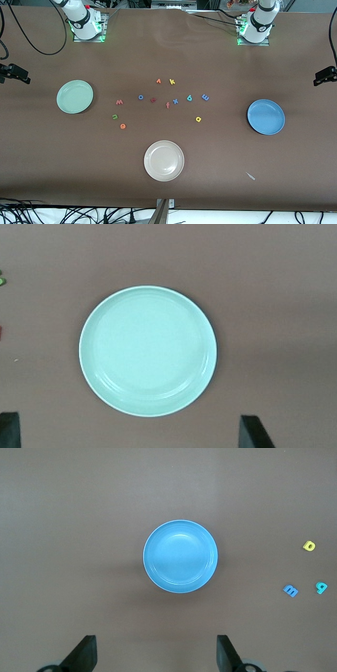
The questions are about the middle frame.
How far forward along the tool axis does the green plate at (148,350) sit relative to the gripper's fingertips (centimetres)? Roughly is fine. 38 cm
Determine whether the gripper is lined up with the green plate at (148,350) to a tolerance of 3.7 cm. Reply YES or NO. NO
